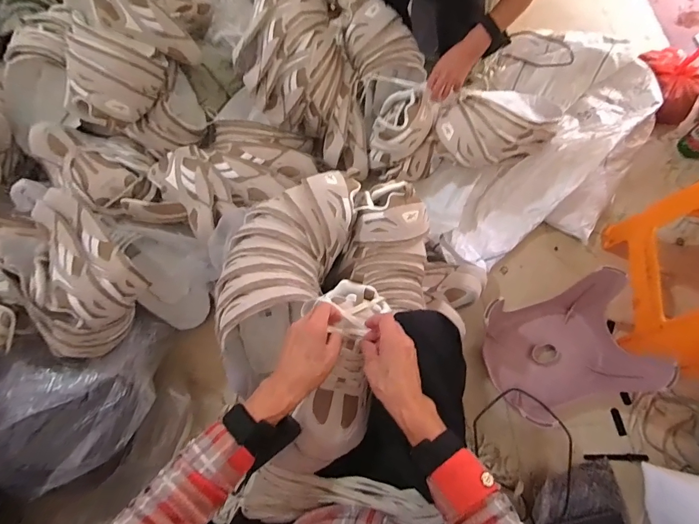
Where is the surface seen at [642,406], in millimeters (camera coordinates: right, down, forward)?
(679, 334, 863)

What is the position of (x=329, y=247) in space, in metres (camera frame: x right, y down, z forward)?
(-0.033, -0.025, 0.688)

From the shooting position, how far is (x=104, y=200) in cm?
88.1

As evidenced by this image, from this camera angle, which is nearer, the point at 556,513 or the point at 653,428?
the point at 556,513

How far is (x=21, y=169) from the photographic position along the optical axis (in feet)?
3.613

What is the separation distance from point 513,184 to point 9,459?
120.0 cm

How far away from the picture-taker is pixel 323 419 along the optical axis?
49.5 cm

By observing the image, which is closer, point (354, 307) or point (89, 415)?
point (354, 307)

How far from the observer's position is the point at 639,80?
994mm

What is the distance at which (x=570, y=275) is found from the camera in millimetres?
1001

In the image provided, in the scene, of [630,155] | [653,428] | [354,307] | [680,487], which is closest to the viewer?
[354,307]

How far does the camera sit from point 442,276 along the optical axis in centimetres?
84.5

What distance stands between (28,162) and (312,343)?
1.089 metres

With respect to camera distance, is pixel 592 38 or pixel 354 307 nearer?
pixel 354 307

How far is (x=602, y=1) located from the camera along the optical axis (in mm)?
1305

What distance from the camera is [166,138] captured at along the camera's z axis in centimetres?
97.8

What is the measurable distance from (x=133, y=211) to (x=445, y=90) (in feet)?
2.400

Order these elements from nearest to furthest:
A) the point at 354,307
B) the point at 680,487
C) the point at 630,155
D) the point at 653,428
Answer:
the point at 354,307, the point at 680,487, the point at 653,428, the point at 630,155

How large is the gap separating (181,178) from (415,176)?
53.9 centimetres

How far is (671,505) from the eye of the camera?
723 mm

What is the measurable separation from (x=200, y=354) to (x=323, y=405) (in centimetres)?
53.7

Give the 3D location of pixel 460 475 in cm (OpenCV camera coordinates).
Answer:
(11.4, 21.6, 39.0)

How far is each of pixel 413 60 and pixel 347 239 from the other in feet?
1.834
